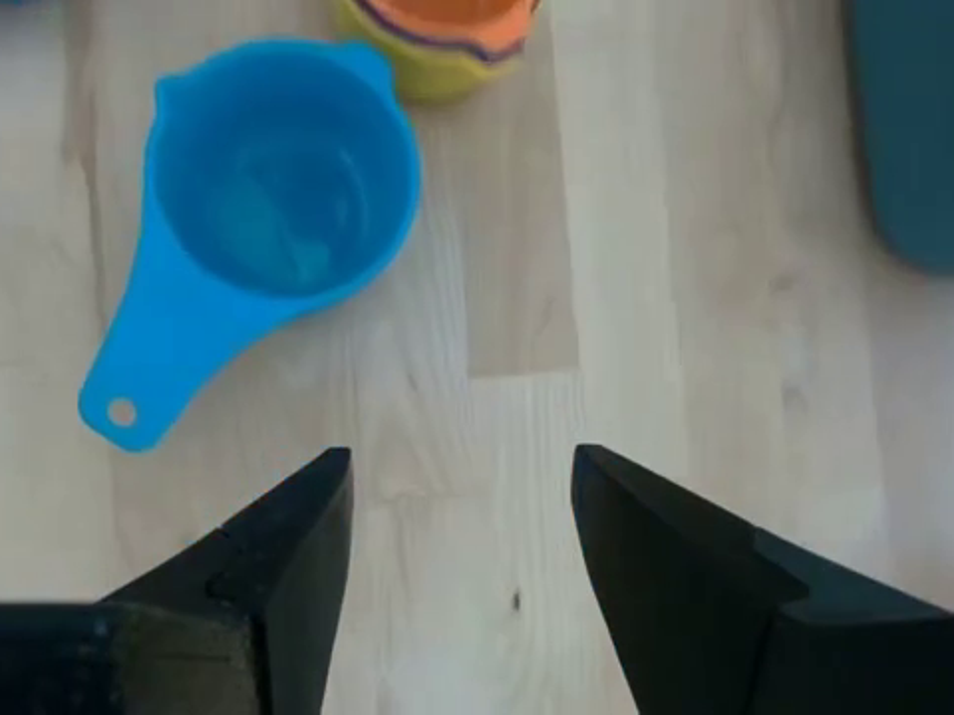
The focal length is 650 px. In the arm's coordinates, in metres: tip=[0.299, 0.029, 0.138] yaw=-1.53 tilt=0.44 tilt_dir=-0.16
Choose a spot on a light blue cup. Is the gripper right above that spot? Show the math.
Light blue cup: pixel (283, 175)
Going straight down, the gripper lands at: (390, 435)
Error right in the picture ≈ -0.044 m
Error up in the picture ≈ 0.102 m
Picture right, in the arm's axes = (cos(yaw), sin(yaw)) = (cos(-1.53), sin(-1.53)) = (0.041, -0.999)
Picture up, in the arm's axes = (-sin(yaw), cos(yaw)) = (0.999, 0.041)
Move = error right × picture right + error up × picture up = -0.044 × (0.041, -0.999) + 0.102 × (0.999, 0.041) = (0.100, 0.048) m
New position = tip + move = (0.299, 0.029) + (0.100, 0.048) = (0.399, 0.077) m
Length of the move = √(0.100² + 0.048²) = 0.111 m
Lined up (within 0.02 m)? 0.111 ≥ 0.02, so no
